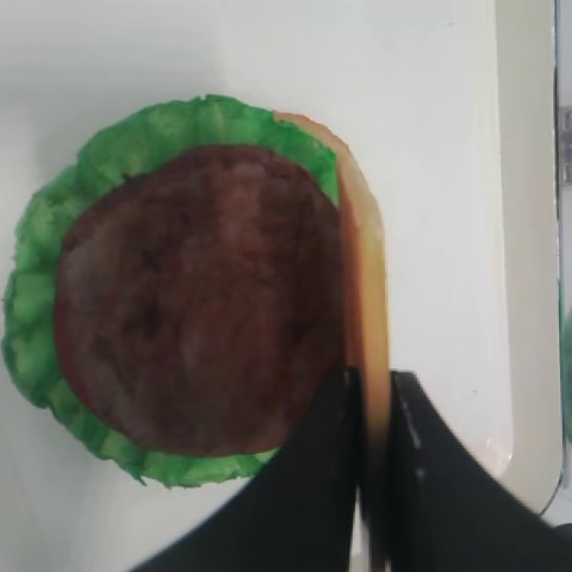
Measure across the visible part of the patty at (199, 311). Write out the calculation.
Physical size ≈ 8.7 cm
Edges: (199, 147), (199, 455)
Apparent size = 455 - 147 = 308 px
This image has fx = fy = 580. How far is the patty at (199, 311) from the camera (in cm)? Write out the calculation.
Distance = focal length * physical size / apparent size = 580 * 8.7 / 308 = 16.4 cm
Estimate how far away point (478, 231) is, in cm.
26.5
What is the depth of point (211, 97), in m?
0.17
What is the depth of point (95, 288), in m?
0.15
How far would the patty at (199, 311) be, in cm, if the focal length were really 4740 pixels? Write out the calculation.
Distance = focal length * physical size / apparent size = 4740 * 8.7 / 308 = 133.9 cm
